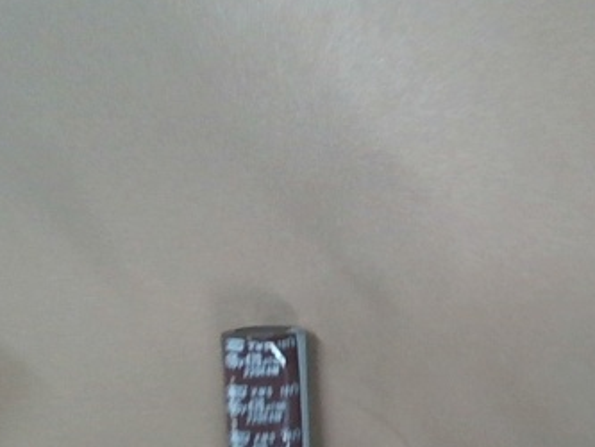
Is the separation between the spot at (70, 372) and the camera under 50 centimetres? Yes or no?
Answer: yes
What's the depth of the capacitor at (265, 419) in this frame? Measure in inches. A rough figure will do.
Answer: 9 inches
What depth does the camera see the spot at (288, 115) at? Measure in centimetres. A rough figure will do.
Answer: 26 centimetres
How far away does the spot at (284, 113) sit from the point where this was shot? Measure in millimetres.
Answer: 260 millimetres
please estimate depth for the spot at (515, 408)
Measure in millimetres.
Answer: 238 millimetres
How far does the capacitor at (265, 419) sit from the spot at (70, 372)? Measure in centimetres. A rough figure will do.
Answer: 9 centimetres
